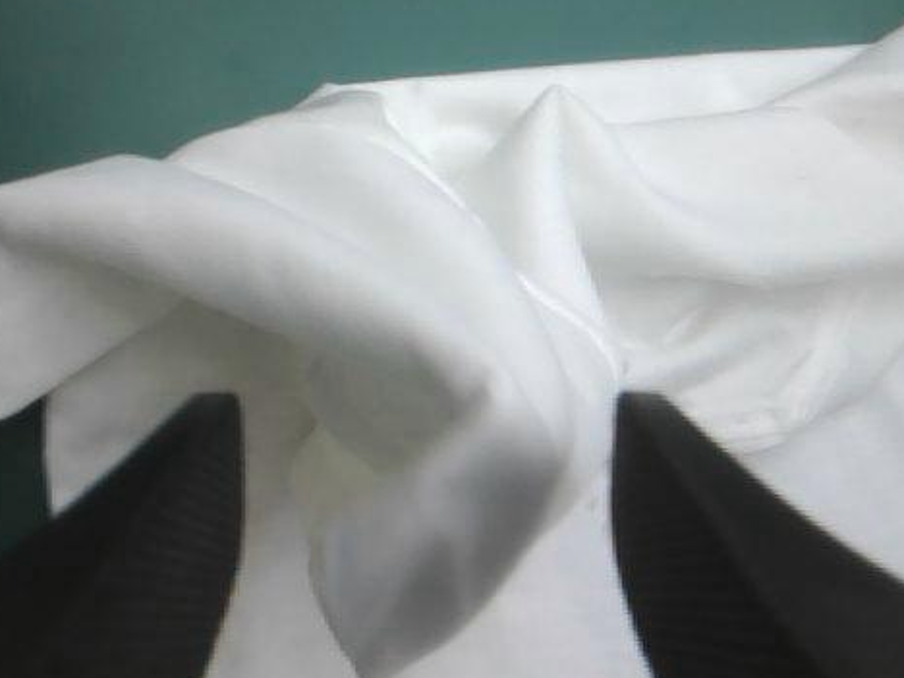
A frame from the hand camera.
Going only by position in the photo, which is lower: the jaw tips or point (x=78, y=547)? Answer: point (x=78, y=547)
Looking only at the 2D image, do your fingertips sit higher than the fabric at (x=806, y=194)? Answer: no
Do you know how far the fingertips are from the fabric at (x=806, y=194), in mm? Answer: 163
